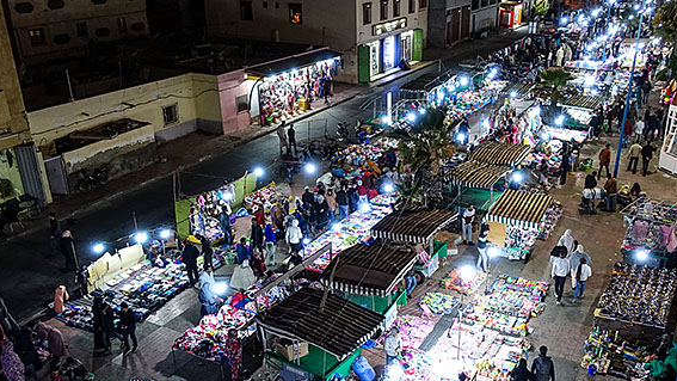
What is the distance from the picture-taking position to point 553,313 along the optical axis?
58.1 feet

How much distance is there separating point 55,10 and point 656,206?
34766 mm

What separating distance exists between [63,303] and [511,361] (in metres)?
13.6

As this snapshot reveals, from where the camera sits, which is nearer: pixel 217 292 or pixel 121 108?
pixel 217 292

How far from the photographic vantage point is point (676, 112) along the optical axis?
27.7 meters

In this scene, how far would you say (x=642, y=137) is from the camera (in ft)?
105

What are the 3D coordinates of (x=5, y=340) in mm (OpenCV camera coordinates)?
(-8670, 3946, 16385)

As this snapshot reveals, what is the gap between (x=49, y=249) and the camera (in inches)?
927

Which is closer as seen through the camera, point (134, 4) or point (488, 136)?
point (488, 136)

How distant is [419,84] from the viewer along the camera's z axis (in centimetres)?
3717

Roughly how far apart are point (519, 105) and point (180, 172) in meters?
18.2

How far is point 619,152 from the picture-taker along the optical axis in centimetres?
2828

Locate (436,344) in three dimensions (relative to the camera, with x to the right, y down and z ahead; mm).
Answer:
(2733, 4295, 16592)

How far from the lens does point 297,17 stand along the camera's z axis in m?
45.7

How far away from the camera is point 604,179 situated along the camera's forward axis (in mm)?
27337

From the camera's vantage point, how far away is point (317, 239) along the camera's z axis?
22.3 meters

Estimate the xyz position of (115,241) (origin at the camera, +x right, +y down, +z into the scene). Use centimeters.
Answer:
(-836, 195, 2344)

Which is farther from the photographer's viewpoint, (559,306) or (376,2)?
(376,2)

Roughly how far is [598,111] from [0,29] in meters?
28.9

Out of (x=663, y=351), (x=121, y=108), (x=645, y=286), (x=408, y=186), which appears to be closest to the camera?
(x=663, y=351)

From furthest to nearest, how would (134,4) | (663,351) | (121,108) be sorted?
1. (134,4)
2. (121,108)
3. (663,351)

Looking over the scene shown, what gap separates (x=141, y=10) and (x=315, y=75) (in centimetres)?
1313

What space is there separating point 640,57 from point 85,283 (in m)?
46.4
